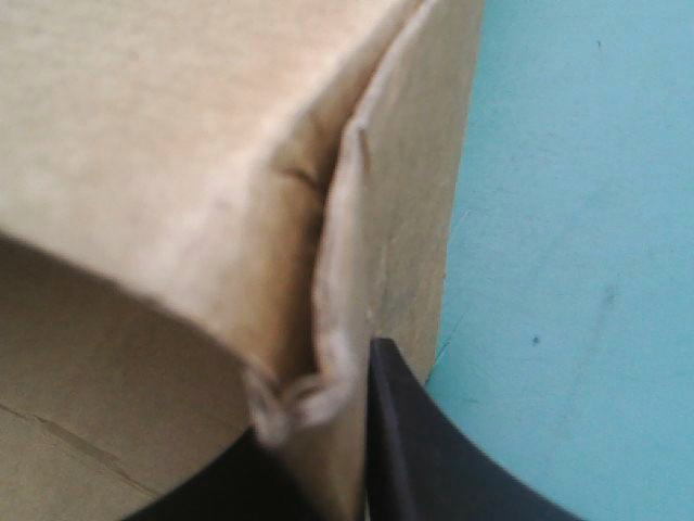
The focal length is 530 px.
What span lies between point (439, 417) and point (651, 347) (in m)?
0.171

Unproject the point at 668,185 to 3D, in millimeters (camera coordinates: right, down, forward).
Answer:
(147, -23, 246)

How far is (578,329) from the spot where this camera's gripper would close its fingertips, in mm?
141

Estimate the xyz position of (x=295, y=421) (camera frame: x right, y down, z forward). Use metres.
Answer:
(-0.008, 0.029, 0.083)

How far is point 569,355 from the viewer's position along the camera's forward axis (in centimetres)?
22.2

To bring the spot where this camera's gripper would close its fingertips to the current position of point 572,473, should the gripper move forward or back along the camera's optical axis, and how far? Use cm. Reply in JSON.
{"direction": "forward", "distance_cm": 8.2}

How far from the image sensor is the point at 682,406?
20.7 cm

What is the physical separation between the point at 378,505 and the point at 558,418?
15.4 cm

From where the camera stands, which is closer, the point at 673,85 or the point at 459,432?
the point at 459,432

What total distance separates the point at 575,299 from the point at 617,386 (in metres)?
0.038

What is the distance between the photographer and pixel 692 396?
0.682 feet

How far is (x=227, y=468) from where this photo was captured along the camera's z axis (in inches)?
2.75

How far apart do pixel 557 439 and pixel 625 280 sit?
0.073 meters

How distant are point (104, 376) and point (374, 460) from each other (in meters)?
0.178

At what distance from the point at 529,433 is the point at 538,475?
1.5 centimetres

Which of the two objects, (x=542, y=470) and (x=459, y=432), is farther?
(x=542, y=470)

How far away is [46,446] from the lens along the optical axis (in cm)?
23.2

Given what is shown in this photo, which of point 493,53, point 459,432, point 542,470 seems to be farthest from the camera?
point 493,53

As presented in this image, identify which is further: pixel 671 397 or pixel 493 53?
pixel 493 53

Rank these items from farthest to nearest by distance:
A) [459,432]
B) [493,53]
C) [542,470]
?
1. [493,53]
2. [542,470]
3. [459,432]

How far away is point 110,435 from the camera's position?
0.747 feet

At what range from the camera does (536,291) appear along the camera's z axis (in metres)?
0.236

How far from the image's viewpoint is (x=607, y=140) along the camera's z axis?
261 mm

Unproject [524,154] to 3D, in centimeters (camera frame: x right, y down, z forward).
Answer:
(8.8, -4.0, 26.5)

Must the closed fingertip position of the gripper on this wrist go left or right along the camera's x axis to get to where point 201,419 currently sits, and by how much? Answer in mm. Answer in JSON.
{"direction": "left", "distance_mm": 61}

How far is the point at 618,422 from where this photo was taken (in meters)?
0.209

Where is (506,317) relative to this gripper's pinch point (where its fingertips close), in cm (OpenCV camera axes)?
(6.8, 0.3, 11.1)
